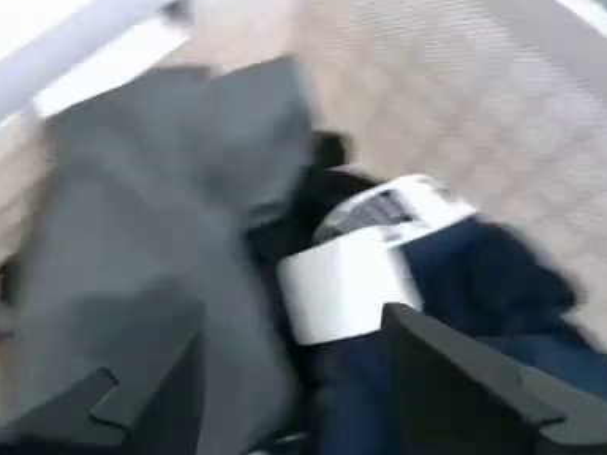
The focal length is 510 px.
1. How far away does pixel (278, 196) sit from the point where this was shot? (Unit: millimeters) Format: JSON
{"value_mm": 191}
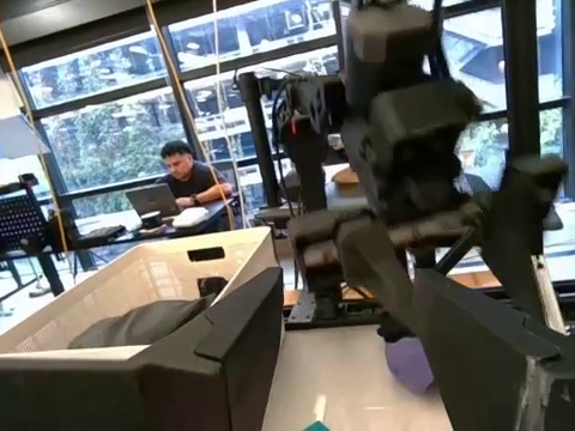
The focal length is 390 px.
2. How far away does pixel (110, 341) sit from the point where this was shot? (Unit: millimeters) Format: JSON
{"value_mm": 460}
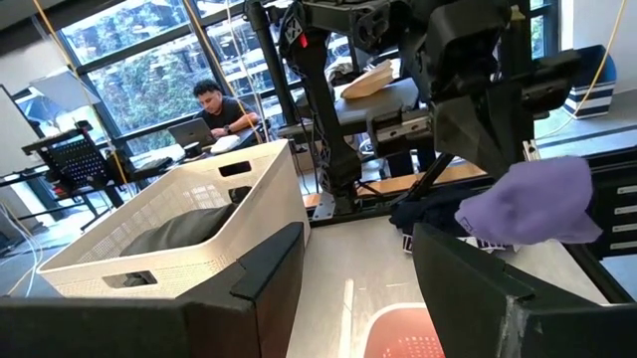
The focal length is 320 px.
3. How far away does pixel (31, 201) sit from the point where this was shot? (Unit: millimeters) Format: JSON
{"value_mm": 3764}
